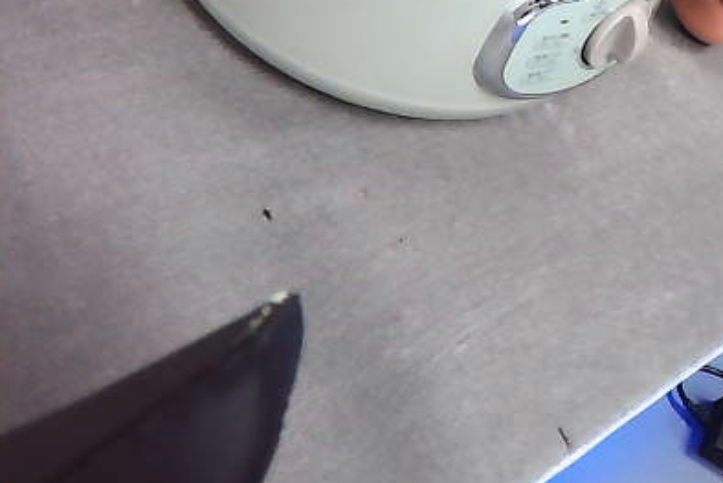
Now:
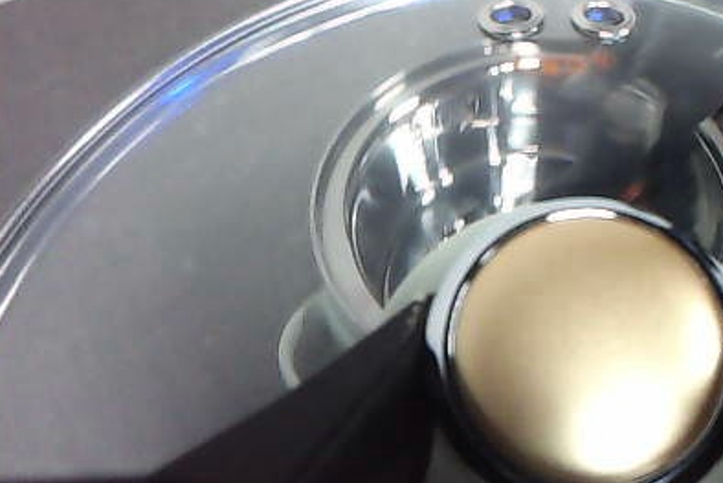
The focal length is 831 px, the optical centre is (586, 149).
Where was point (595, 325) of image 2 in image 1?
out of view
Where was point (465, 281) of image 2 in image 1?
moved
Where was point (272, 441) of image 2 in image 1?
on the gripper
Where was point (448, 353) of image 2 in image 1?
moved
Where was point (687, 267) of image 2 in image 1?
moved
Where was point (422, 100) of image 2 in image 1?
out of view
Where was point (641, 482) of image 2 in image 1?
out of view
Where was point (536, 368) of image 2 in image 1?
out of view
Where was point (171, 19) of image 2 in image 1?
out of view
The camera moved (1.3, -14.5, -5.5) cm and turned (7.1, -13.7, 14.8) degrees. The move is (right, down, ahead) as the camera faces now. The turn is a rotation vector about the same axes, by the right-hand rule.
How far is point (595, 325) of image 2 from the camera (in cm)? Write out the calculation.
Match in image 1: out of view, so can't triangulate
Depth by eye ≈ 10.8 cm
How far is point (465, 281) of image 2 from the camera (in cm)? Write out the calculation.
Match in image 1: it moved, so can't triangulate
Depth by eye ≈ 11.1 cm
